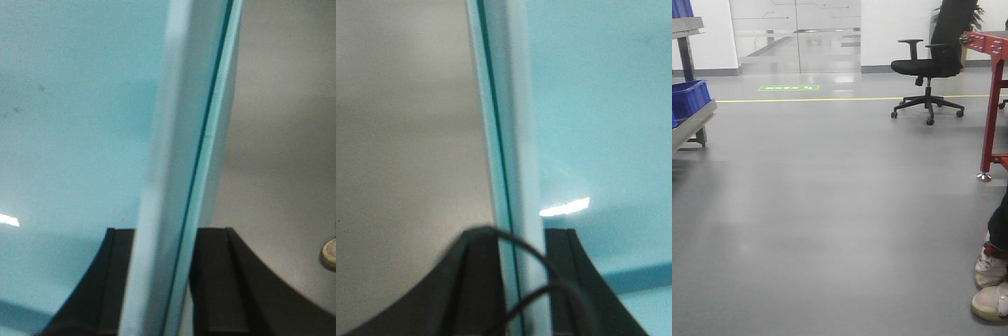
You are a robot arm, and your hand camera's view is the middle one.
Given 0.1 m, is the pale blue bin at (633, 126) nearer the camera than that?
no

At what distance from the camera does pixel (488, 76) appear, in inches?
3.8 in

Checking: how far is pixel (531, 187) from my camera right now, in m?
0.084 m

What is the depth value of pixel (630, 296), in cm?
19.2 cm

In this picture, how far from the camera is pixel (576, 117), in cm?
17.0 cm

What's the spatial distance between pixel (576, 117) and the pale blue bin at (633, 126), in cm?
2.9 cm

